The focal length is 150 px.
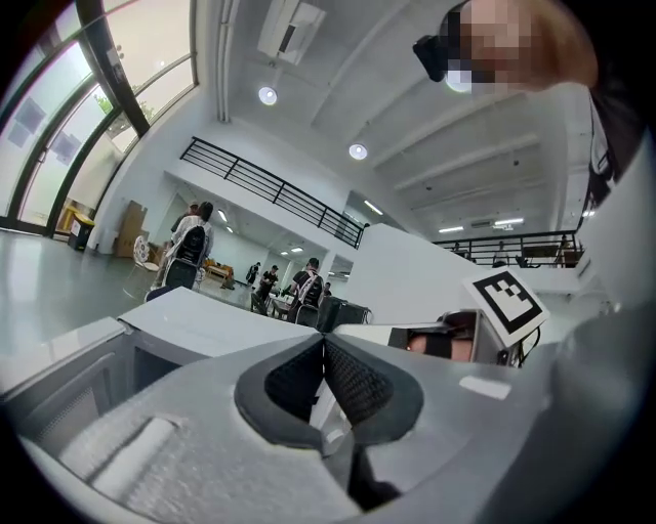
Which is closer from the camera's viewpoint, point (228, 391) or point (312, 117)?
point (228, 391)

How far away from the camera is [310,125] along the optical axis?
13.144 feet

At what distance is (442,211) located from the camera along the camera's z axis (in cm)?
530.1

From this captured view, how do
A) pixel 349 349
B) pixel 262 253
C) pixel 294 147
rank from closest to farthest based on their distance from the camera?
1. pixel 349 349
2. pixel 294 147
3. pixel 262 253

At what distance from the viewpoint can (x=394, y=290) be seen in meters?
3.102

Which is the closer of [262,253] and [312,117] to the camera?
[312,117]

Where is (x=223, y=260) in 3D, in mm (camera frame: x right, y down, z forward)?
(-3835, -5, 5095)

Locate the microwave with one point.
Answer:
(195, 320)

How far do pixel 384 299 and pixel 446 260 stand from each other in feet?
4.823

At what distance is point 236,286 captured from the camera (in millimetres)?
5359

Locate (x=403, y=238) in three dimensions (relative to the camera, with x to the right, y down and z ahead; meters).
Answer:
(1.776, -0.511, 3.412)

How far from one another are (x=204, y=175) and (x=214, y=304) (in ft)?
15.313

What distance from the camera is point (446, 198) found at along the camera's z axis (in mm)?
4652

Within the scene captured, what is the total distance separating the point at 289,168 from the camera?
4107 mm

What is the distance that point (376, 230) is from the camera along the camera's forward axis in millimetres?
4278

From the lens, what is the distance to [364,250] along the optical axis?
172.21 inches

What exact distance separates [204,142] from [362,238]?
5.479 meters

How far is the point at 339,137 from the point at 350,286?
4.683 meters
